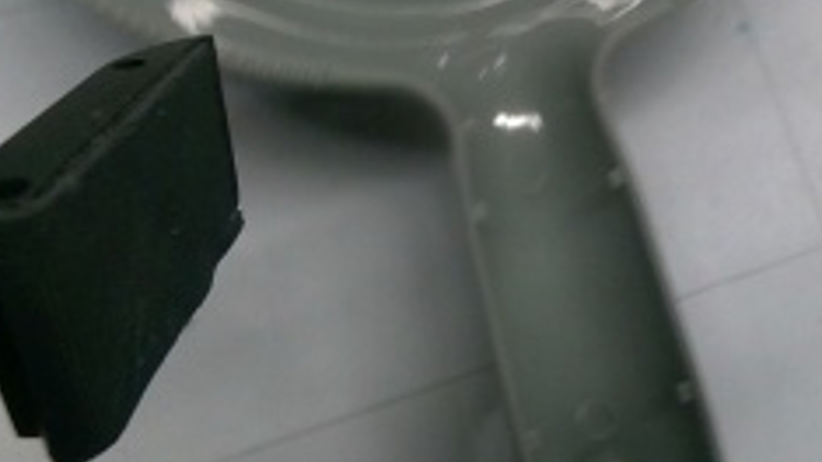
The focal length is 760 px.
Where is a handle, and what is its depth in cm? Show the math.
Position in the image: (589, 355)
Endpoints: (496, 335), (662, 290)
Size in pixels = √((662 - 496)² + (335 - 290)²) = 172 px
True size ≈ 2.7 cm
Depth = focal length × true size / size in pixels = 760 × 2.7 / 172 = 11.9 cm
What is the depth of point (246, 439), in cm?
13.6
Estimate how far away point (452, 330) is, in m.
0.15
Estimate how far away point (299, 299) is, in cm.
14.3
